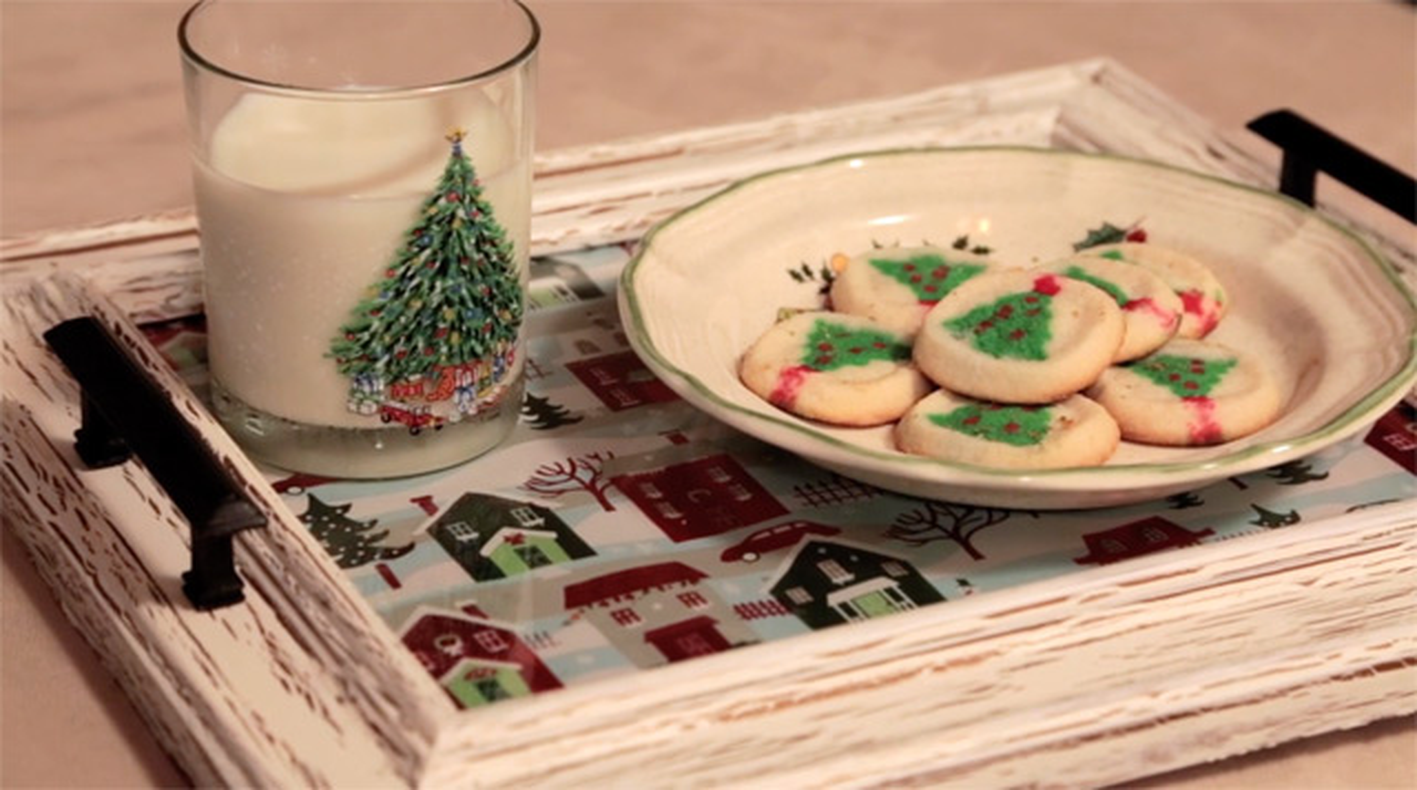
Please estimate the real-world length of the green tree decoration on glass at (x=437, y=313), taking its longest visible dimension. 2.7 inches
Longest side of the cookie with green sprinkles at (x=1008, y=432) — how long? 2.0 inches
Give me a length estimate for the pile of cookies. 4.8 inches
